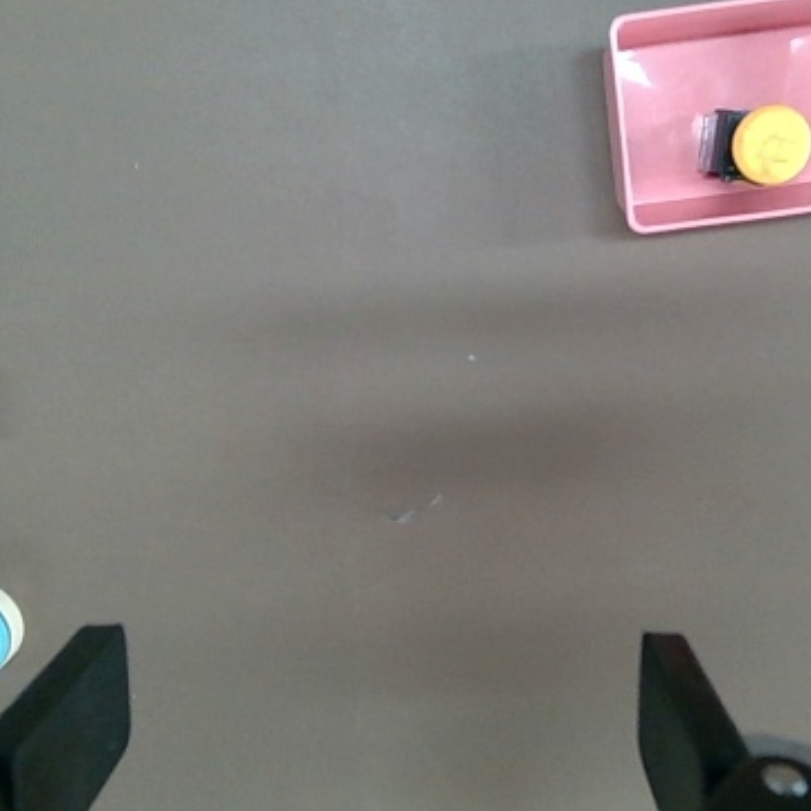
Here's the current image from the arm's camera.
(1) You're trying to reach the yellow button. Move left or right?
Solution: Right!
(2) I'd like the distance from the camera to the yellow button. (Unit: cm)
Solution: The depth is 43.0 cm.
